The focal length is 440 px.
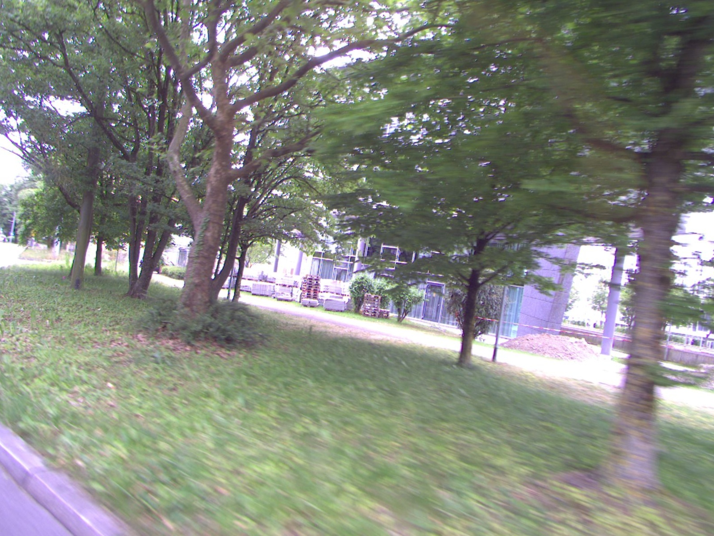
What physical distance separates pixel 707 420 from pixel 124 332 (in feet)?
33.4

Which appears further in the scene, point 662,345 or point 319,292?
point 319,292

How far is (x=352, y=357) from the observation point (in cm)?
875

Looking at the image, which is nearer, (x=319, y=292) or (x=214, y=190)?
(x=214, y=190)

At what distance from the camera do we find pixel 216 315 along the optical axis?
8.52 meters

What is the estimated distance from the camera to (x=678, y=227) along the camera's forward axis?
11.4 feet

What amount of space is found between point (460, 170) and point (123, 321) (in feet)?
27.6

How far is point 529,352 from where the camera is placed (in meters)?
16.3

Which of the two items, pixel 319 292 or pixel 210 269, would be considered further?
pixel 319 292

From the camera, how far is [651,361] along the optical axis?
3.46m

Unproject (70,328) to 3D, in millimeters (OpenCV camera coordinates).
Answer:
(-4935, 1008, 7538)

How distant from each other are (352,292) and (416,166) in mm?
19204

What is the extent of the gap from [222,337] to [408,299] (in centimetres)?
1475

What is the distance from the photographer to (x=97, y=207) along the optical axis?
1777cm

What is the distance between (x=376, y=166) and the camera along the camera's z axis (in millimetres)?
3812

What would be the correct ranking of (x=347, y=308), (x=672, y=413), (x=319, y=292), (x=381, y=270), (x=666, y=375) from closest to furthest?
1. (x=666, y=375)
2. (x=672, y=413)
3. (x=381, y=270)
4. (x=347, y=308)
5. (x=319, y=292)

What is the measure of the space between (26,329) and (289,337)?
527 centimetres

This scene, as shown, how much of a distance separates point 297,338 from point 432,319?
1930 cm

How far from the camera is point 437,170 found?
3771mm

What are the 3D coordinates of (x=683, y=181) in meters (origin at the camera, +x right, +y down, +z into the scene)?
(2.63, -0.67, 3.57)

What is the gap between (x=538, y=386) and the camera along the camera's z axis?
8966 mm

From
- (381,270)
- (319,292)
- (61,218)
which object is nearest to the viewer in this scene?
(381,270)

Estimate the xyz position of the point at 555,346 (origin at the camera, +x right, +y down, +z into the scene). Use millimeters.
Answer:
(7379, 2801, 16331)
